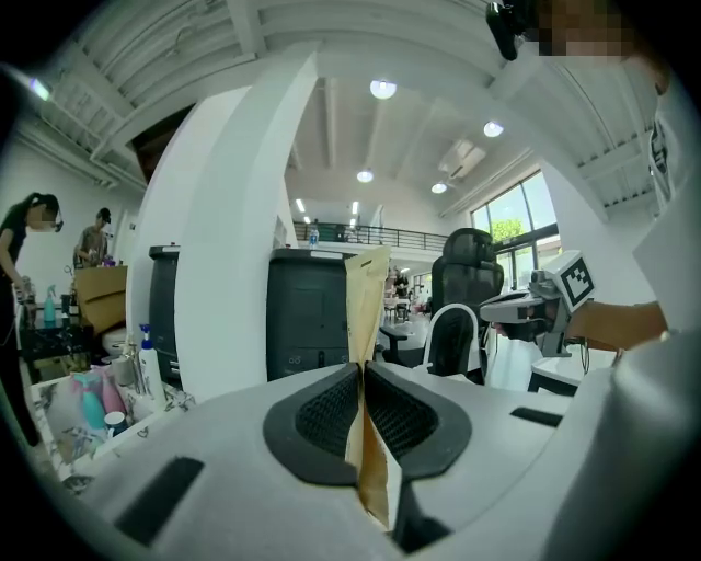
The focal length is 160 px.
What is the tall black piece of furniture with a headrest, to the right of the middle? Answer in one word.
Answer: Chair
Hey, which is nearer the camera, the surface at (x=370, y=322) or the surface at (x=276, y=168)? Reply in plain English.
Answer: Depth-wise, of the surface at (x=370, y=322) and the surface at (x=276, y=168), the nearer is the surface at (x=370, y=322).
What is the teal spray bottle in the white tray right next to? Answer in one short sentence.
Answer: It is next to a pink bottle.
what's the real distance the surface at (x=330, y=127) to the surface at (x=297, y=334)
Reply in plain English.
Answer: The Euclidean distance from the surface at (x=330, y=127) to the surface at (x=297, y=334) measures 575.2 cm.
distance the surface at (x=370, y=322) and the point near (x=367, y=319)
Reply in plain English.
Answer: The vector from the surface at (x=370, y=322) to the point near (x=367, y=319) has a length of 0.3 cm.
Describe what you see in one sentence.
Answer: A gripper holds a thin, tan, paper-like item in a bright white room with a black office chair, large dark cases, a tray of bottles and people standing around.
